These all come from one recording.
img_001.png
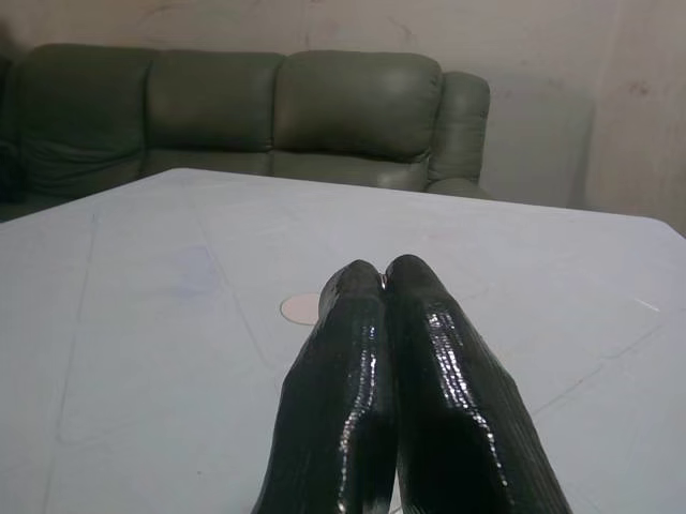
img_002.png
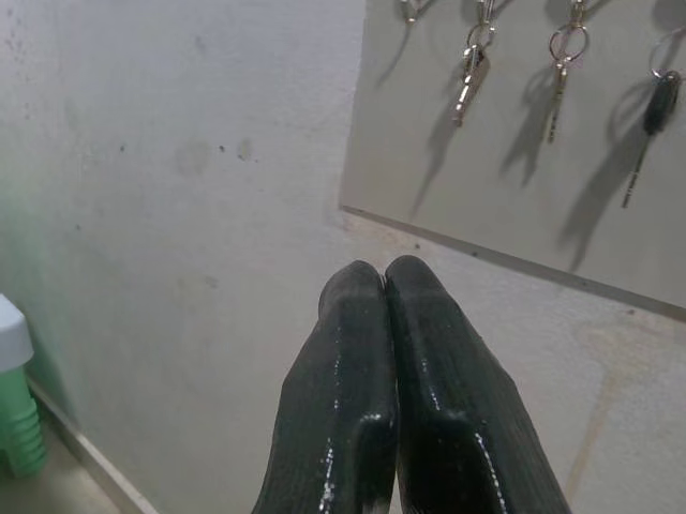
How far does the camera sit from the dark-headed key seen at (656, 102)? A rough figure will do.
259 mm

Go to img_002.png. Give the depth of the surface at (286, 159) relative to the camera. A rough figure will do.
461 mm

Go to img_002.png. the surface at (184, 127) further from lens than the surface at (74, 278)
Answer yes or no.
no

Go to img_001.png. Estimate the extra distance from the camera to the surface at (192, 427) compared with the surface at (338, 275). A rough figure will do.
119 mm

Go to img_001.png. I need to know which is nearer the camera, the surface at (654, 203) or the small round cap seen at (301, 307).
the small round cap seen at (301, 307)

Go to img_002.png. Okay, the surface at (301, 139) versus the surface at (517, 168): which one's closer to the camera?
the surface at (517, 168)

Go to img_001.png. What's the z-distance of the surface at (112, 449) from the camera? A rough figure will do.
204 mm

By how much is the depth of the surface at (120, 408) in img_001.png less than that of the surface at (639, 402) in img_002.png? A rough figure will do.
85 mm

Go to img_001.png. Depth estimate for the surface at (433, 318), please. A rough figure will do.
70 mm

